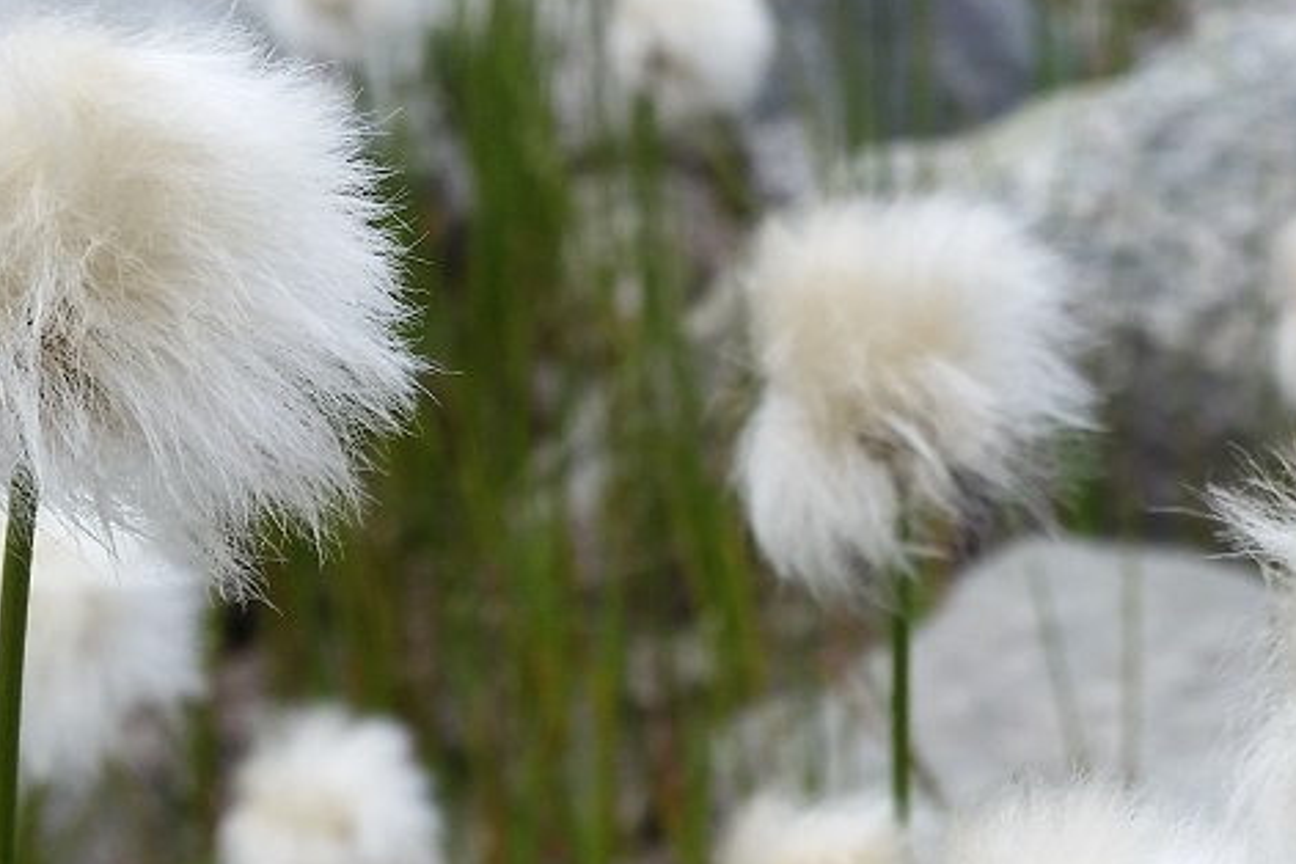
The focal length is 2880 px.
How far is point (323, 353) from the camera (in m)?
0.20
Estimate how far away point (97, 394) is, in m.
0.20
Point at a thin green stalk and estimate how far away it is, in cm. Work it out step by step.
Location: (901, 689)
Opposite edges: (901, 570), (901, 824)
Apparent size = 824 - 570 = 254 px
Real size ≈ 2.3 cm
Distance = focal length · real size / apparent size = 2880 · 2.3 / 254 = 26.1 cm
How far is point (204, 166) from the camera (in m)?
0.20
